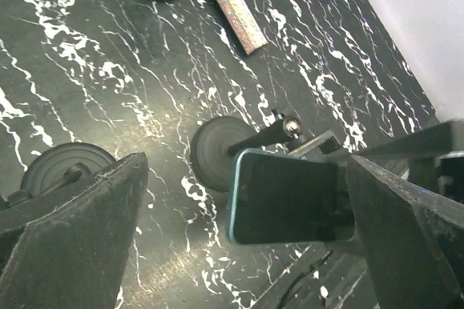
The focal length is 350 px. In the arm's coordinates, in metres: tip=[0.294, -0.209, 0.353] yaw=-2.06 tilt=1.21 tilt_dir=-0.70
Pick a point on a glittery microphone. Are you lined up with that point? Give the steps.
Glittery microphone: pixel (244, 24)
Spot straight below the gripper: (119, 199)
Offset right in the image: about 0.156 m
Offset up in the image: about 0.277 m
Image right, in the arm's axes = (cos(yaw), sin(yaw)) = (cos(-2.06), sin(-2.06)) = (-0.470, -0.883)
Image up, in the arm's axes = (-sin(yaw), cos(yaw)) = (0.883, -0.470)
Move = offset right * image right + offset up * image up = 0.156 * (-0.470, -0.883) + 0.277 * (0.883, -0.470) = (0.171, -0.268) m
Goal = tip + move = (0.294, -0.209) + (0.171, -0.268) = (0.465, -0.477) m
Distance to move = sqrt(0.171^2 + (-0.268)^2) = 0.318 m
Lined up (within 0.02 m)? 0.318 >= 0.02, so no
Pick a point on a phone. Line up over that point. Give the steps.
Phone: pixel (284, 186)
Spot straight below the gripper: (119, 199)
Offset right in the image: about 0.084 m
Offset up in the image: about 0.000 m
Image right, in the arm's axes = (cos(yaw), sin(yaw)) = (cos(-2.06), sin(-2.06)) = (-0.470, -0.883)
Image up, in the arm's axes = (-sin(yaw), cos(yaw)) = (0.883, -0.470)
Move = offset right * image right + offset up * image up = 0.084 * (-0.470, -0.883) + 0.000 * (0.883, -0.470) = (-0.039, -0.074) m
Goal = tip + move = (0.294, -0.209) + (-0.039, -0.074) = (0.255, -0.283) m
Distance to move = sqrt((-0.039)^2 + (-0.074)^2) = 0.084 m
Lined up to begin with (within 0.02 m)? 0.084 >= 0.02, so no
